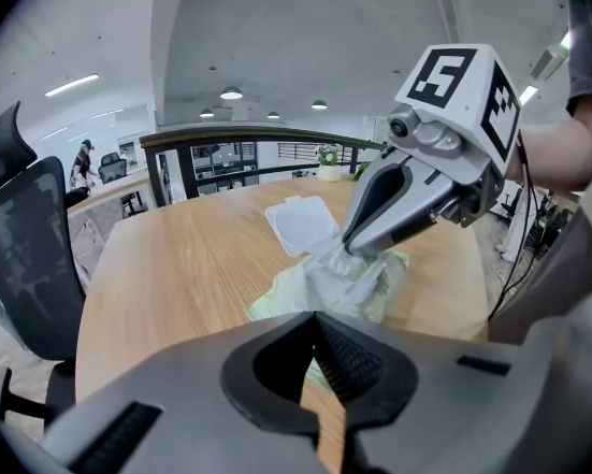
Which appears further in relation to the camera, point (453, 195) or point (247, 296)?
point (247, 296)

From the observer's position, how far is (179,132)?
52.2 centimetres

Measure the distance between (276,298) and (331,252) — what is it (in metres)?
0.07

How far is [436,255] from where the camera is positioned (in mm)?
259

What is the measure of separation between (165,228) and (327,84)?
18.918 ft

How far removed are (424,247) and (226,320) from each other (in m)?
0.37

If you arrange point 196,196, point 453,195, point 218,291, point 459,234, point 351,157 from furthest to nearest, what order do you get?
point 351,157, point 196,196, point 459,234, point 218,291, point 453,195

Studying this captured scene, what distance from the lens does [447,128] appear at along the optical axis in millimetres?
73

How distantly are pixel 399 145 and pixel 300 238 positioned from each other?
135mm

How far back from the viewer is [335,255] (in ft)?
0.49

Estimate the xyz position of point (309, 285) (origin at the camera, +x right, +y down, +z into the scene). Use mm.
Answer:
(12, 43, 141)

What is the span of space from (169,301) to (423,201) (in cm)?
29.7

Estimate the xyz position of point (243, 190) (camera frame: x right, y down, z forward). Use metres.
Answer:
(-0.206, -0.178, 0.606)

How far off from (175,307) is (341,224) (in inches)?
13.53

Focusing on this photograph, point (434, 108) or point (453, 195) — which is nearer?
point (434, 108)

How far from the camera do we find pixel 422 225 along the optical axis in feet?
0.35

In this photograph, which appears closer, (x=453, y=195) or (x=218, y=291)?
(x=453, y=195)

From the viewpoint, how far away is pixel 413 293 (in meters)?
0.19

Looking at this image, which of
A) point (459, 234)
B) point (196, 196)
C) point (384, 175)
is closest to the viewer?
point (384, 175)

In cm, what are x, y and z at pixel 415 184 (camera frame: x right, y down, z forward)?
(9.1, -4.1, 10.2)

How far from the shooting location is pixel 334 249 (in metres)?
0.16

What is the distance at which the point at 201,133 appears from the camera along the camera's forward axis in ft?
1.88

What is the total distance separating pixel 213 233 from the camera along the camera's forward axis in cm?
33.0
